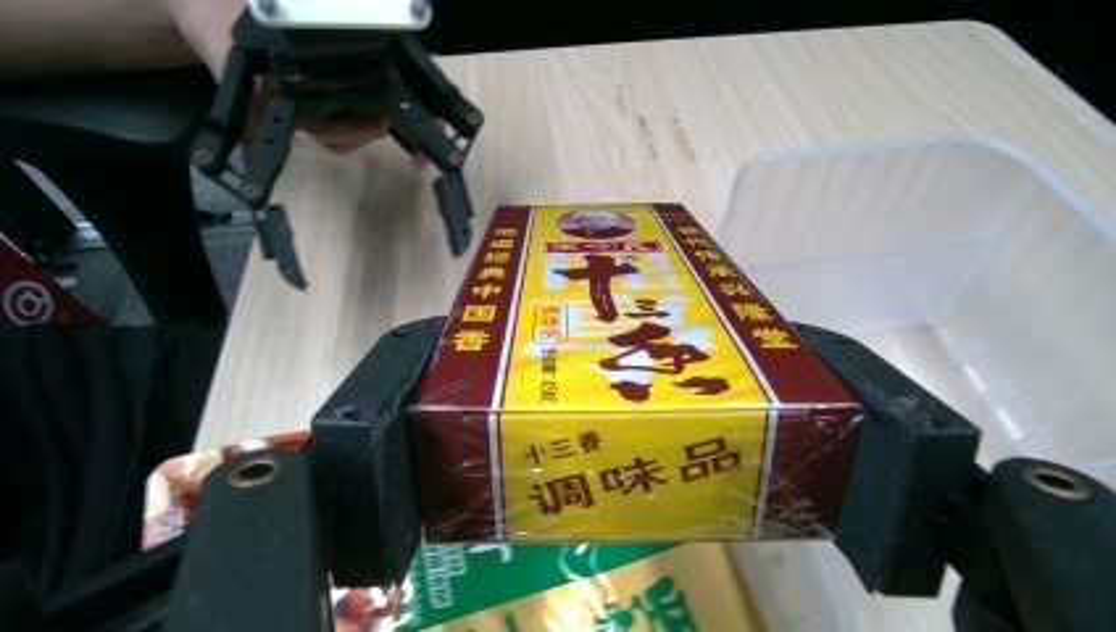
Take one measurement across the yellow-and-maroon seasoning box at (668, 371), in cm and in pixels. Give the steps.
Physical size ~ 5.8 cm
Endpoints: (427, 373), (824, 370)
Size in the image = sqrt((824 - 427)**2 + (373 - 370)**2) = 397 px
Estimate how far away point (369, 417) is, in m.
0.069
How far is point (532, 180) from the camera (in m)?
0.384
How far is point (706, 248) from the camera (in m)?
0.158
